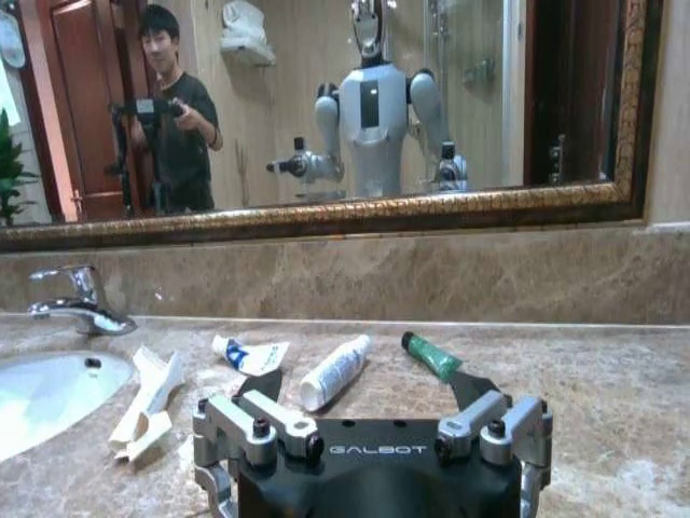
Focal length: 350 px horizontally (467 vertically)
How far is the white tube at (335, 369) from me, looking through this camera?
0.478 meters.

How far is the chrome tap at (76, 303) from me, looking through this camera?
0.723 meters.

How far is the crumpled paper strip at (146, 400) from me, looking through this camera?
0.457 meters.

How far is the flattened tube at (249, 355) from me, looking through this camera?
0.588 meters.

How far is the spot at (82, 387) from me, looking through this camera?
0.594 meters.

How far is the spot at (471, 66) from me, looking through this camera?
2.816 meters.

